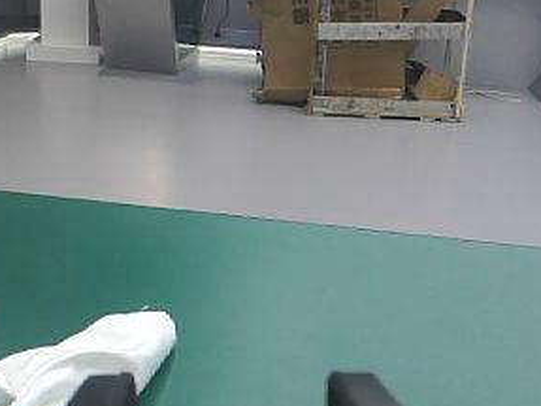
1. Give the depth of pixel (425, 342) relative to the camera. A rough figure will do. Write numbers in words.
Fifty-six centimetres
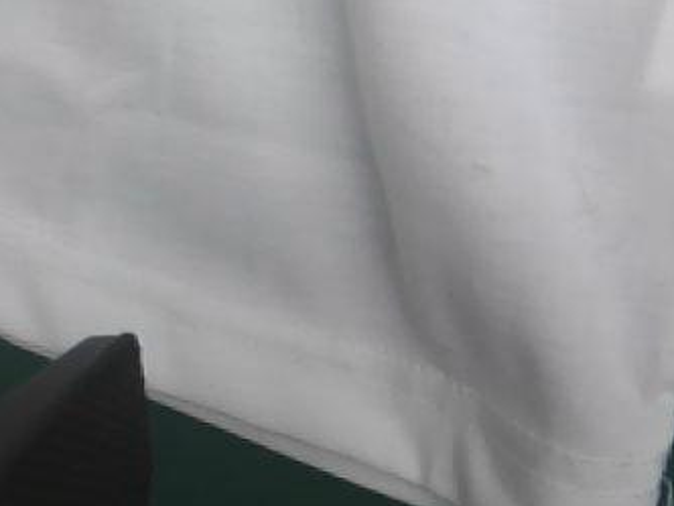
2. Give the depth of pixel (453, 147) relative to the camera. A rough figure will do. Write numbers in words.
Seventeen centimetres
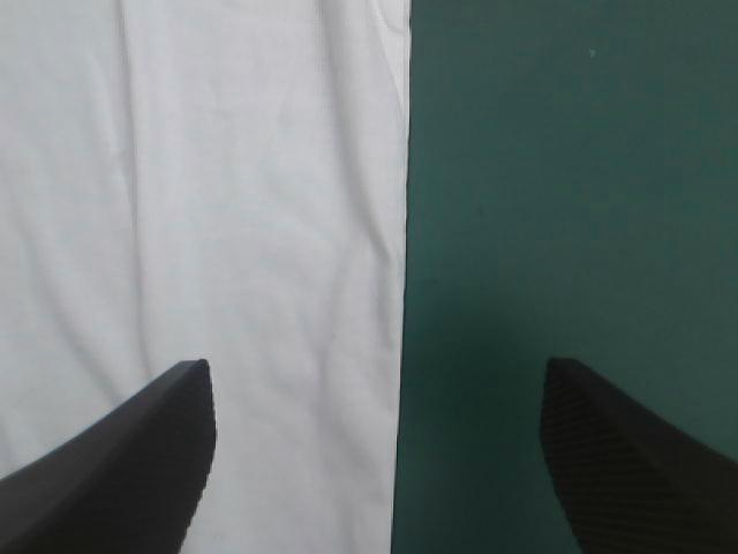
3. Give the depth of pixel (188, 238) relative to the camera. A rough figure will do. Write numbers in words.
Twenty-seven centimetres
